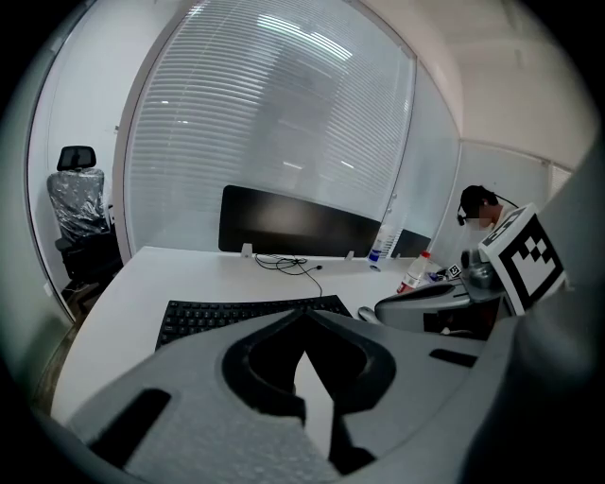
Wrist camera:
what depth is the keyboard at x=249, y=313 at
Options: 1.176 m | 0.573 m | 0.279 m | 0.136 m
0.279 m
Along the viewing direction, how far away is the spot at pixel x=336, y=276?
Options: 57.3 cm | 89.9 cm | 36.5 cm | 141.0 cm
57.3 cm
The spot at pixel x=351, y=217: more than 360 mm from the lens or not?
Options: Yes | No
Yes
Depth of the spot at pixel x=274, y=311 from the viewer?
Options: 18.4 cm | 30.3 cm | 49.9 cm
30.3 cm
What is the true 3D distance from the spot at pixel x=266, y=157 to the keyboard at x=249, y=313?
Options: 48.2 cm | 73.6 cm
48.2 cm
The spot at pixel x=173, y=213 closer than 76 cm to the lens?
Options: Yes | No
Yes
